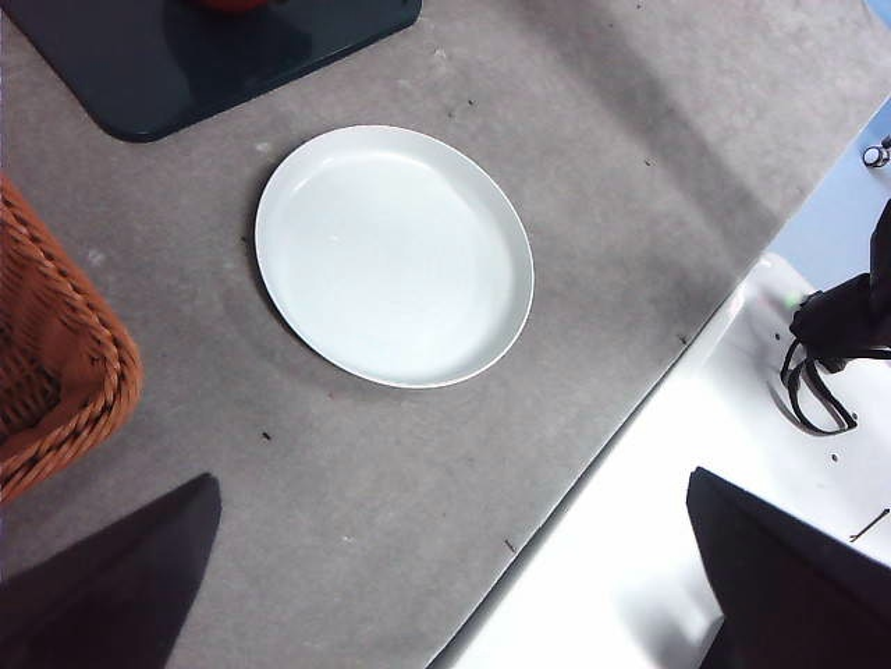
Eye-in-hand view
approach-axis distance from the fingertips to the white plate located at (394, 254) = 31.1cm.
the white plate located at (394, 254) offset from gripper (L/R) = Left 4.2cm.
